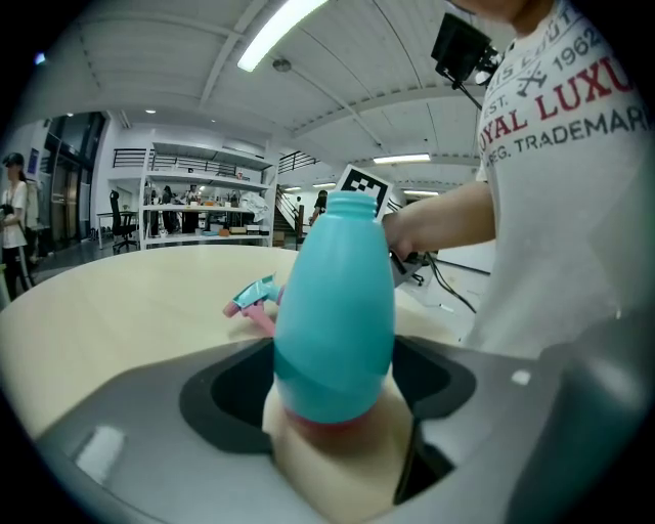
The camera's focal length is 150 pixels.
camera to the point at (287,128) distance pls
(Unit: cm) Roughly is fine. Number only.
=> 262
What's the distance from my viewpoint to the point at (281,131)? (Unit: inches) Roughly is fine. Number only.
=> 102
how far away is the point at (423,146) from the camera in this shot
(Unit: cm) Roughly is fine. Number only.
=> 261
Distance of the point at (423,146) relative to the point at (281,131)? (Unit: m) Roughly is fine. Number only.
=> 3.05
